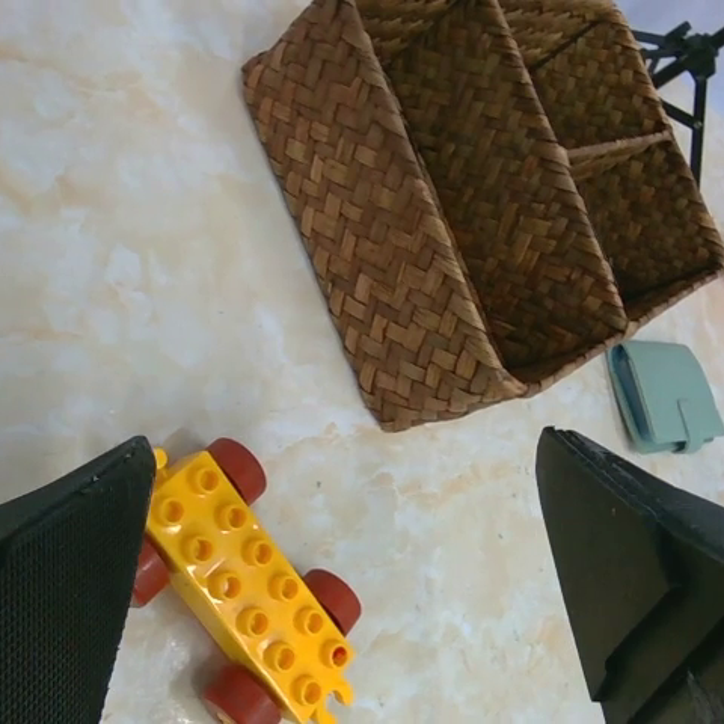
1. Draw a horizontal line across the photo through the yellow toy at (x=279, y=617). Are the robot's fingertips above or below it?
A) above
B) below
A)
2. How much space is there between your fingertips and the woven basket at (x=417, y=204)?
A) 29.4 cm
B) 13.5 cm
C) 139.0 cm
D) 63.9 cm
B)
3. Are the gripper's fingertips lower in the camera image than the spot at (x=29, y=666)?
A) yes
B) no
B)
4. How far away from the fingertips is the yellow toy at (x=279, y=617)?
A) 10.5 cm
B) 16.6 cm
A)
